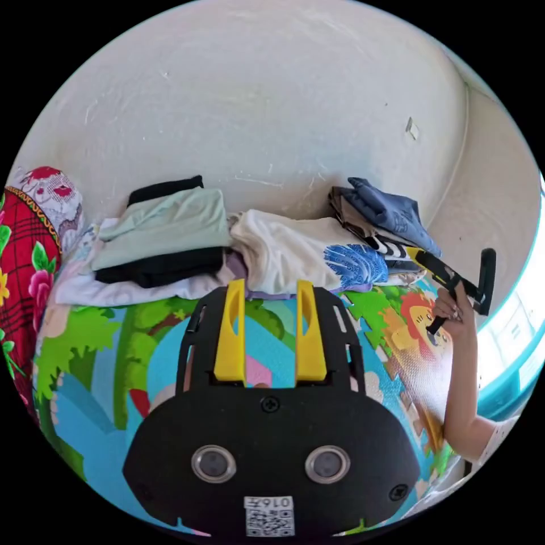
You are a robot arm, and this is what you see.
The actual distance between the spot at pixel (149, 346) and the spot at pixel (332, 165) is close to 887mm.
The distance from the camera to the spot at pixel (168, 393) is 176mm.
The spot at pixel (169, 243) is at a depth of 302mm.
In the depth comparison of the spot at pixel (315, 328) and the spot at pixel (332, 165), the closer one is the spot at pixel (315, 328).
Measured in 3D, the distance from the spot at pixel (169, 243) to the spot at pixel (279, 173) is 498mm.
The Euclidean distance from the spot at pixel (315, 328) to the spot at pixel (168, 393) measures 258mm.
In camera coordinates, the spot at pixel (279, 173) has a depth of 564mm.
